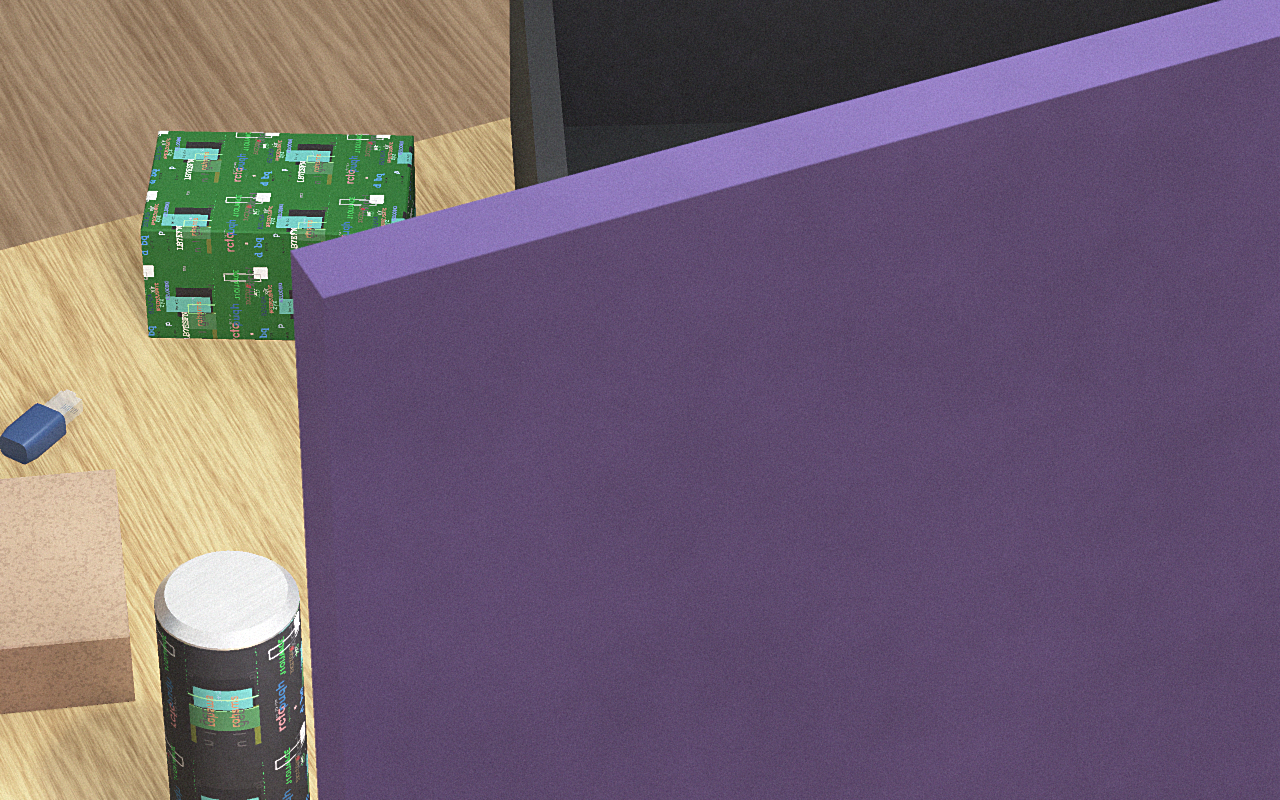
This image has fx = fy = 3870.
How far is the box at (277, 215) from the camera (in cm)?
180.3
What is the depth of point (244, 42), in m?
3.201
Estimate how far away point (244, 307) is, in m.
1.734
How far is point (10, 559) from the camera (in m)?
1.573
